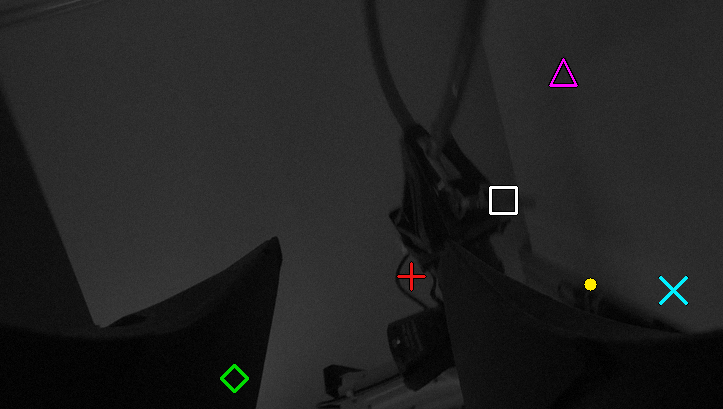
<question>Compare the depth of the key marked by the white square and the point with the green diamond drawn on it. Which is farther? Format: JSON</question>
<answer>{"answer": "key marked by the white square"}</answer>
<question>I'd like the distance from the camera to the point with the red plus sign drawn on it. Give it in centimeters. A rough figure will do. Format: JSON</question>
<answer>{"answer_cm": 79}</answer>
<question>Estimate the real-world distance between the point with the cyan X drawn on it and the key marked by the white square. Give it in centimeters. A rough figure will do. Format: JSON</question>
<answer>{"answer_cm": 26}</answer>
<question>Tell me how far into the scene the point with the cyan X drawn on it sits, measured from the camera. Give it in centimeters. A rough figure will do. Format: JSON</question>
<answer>{"answer_cm": 38}</answer>
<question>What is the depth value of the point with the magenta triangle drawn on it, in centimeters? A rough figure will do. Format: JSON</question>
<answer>{"answer_cm": 46}</answer>
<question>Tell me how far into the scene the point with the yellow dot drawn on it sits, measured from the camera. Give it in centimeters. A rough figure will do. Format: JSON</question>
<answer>{"answer_cm": 54}</answer>
